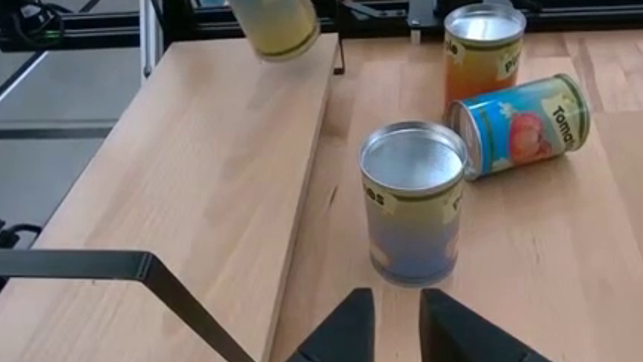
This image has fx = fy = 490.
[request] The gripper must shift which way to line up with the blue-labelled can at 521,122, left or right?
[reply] Right, that's it.
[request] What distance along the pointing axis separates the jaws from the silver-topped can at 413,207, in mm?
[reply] Close to 185 mm.
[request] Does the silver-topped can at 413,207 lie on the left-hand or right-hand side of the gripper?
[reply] Confirmed: right.
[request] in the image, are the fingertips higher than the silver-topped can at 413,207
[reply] No.
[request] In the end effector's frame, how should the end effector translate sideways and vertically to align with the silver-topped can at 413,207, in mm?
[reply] You'd move 24 mm right and 32 mm down.
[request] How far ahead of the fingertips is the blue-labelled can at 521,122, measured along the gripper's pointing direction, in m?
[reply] About 0.292 m.
